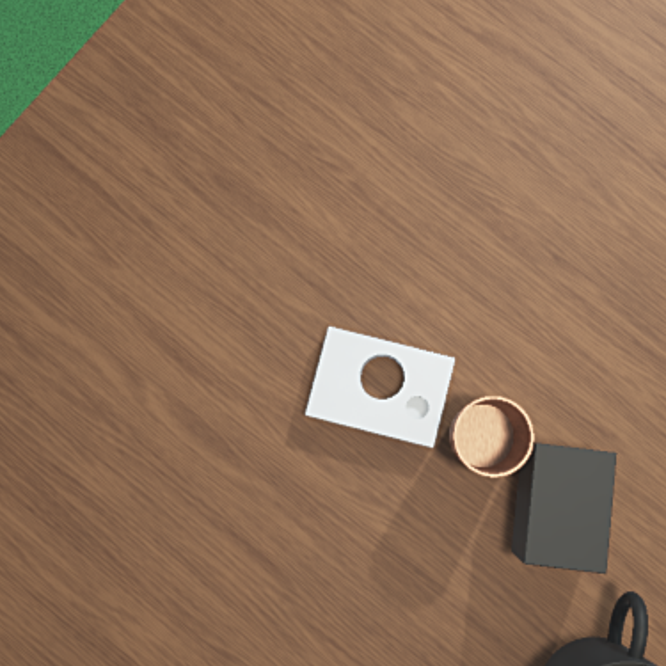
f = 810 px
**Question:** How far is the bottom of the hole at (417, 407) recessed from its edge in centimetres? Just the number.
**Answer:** 0.8

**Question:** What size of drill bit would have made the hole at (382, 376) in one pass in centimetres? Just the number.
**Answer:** 3.4

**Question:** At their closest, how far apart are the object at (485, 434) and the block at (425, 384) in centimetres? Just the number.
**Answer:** 0.9

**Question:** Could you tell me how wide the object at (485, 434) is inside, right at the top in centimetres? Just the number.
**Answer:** 5.0

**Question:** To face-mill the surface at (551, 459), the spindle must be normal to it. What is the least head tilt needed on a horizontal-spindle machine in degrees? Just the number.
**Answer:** 90

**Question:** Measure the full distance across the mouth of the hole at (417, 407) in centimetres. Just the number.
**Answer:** 1.7

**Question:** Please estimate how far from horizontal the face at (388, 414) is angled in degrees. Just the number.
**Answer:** 0

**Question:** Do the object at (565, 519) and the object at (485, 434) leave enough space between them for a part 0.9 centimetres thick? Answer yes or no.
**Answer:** No.

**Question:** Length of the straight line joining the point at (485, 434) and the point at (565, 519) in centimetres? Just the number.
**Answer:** 9.1

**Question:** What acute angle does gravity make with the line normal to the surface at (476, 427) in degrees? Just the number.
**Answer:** 0

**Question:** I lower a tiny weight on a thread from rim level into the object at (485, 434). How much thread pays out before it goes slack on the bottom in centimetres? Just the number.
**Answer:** 6.9

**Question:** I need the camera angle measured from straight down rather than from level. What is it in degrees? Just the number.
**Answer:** 8

